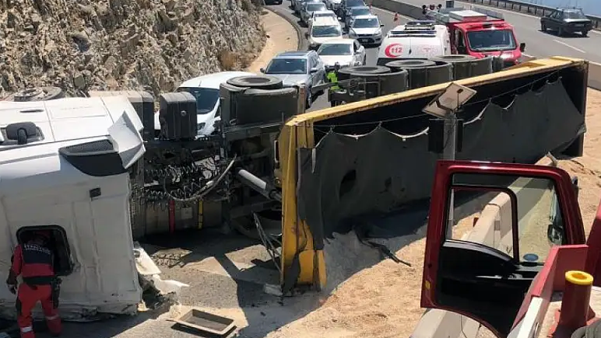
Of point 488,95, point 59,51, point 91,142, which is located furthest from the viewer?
point 59,51

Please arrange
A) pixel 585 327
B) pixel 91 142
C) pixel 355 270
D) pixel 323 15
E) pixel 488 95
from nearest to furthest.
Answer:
pixel 585 327 < pixel 91 142 < pixel 355 270 < pixel 488 95 < pixel 323 15

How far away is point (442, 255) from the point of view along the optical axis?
514 centimetres

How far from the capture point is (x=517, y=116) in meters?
12.0

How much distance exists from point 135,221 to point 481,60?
795 cm

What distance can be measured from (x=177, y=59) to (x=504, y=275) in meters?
19.5

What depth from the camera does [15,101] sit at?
28.9 ft

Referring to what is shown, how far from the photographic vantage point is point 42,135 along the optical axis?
722 cm

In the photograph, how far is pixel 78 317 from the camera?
7.37 m

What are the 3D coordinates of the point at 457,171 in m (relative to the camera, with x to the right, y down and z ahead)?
(1.06, 0.02, 4.87)

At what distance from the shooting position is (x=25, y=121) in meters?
7.56

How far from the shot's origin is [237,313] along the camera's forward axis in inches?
308

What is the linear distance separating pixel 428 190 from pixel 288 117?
2234mm

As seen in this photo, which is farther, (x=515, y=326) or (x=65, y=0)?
(x=65, y=0)

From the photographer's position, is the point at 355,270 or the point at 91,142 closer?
the point at 91,142

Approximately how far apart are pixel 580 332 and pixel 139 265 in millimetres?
5662

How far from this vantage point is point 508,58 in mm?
20621

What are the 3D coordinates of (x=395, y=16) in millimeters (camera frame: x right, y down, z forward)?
(5766, -9320, 43832)

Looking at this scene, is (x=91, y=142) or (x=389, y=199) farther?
(x=389, y=199)

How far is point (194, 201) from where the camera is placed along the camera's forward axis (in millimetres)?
9373

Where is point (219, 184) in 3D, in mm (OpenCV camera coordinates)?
(-1079, 208, 9489)

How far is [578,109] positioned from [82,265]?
10.6 meters

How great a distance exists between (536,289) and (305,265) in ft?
14.3
